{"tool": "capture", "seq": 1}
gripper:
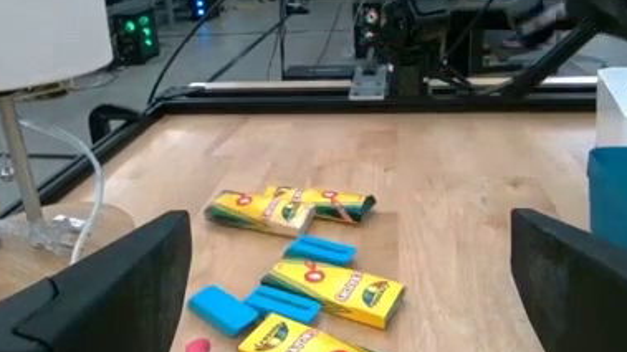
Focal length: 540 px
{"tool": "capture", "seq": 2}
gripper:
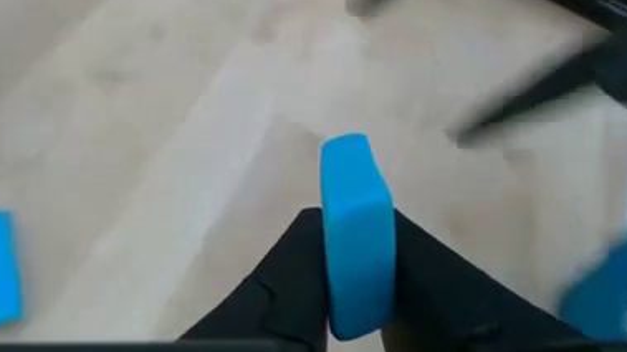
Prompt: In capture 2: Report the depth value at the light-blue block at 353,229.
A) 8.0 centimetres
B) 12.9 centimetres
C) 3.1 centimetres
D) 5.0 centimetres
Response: A

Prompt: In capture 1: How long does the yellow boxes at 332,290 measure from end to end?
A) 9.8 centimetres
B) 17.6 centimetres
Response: A

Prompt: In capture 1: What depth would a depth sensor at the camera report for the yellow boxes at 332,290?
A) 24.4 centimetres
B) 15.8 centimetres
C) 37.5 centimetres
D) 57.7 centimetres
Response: C

